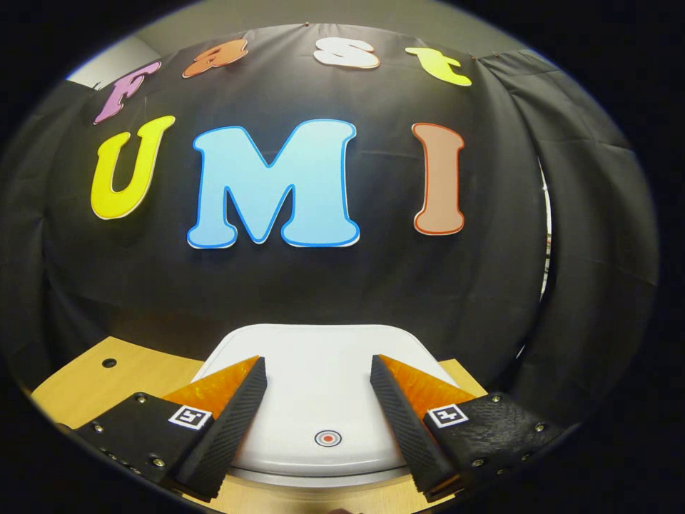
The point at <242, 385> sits 9.7 cm from the camera.
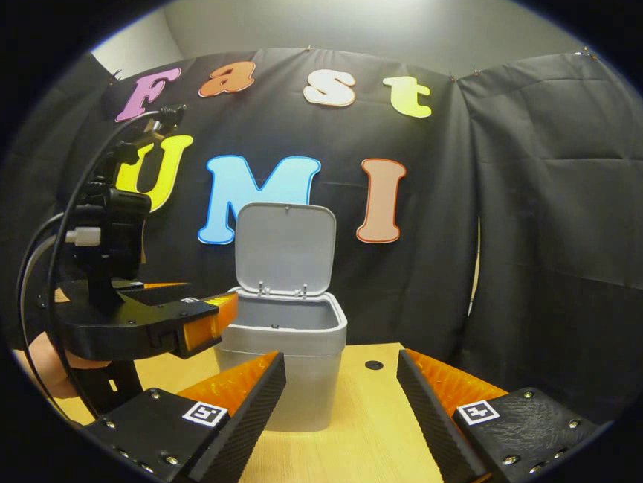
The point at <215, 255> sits 66.0 cm from the camera.
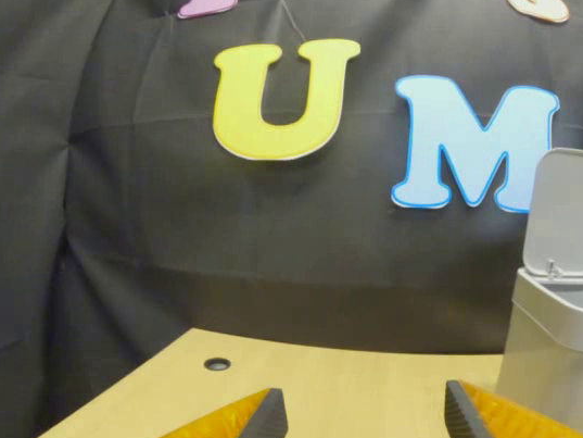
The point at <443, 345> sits 66.9 cm from the camera.
